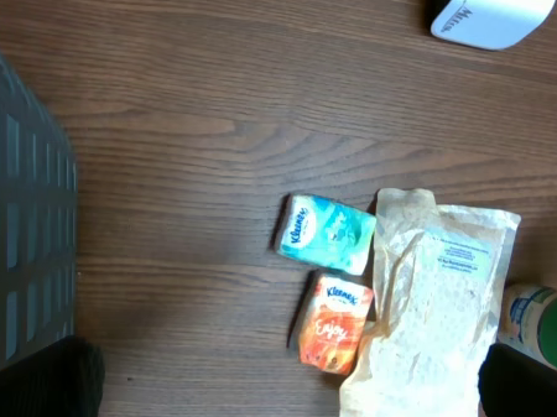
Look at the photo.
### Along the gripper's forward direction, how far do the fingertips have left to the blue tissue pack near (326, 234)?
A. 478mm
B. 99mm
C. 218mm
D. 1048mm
C. 218mm

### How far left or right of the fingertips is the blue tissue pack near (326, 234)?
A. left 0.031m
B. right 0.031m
B. right 0.031m

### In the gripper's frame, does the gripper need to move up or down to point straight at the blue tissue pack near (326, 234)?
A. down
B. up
A. down

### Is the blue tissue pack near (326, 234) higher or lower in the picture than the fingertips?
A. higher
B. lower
A. higher

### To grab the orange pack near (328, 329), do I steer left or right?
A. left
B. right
B. right

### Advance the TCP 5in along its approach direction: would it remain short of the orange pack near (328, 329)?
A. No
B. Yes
B. Yes

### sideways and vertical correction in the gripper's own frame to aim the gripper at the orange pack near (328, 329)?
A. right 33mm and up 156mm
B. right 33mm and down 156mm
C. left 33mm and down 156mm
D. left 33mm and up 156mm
B. right 33mm and down 156mm

